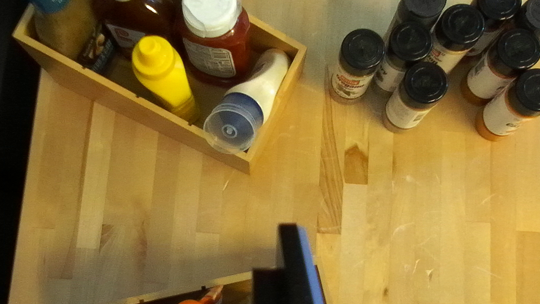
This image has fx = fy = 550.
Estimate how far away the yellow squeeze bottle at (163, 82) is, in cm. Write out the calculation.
True size ≈ 3.9 cm
Opposite edges: (153, 92), (183, 66)
Apparent size = √((183 - 153)² + (92 - 66)²) = 40 px
Depth = focal length · true size / apparent size = 550 · 3.9 / 40 = 53.6 cm
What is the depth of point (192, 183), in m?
0.65
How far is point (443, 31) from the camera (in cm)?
55.6
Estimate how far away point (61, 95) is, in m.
0.68
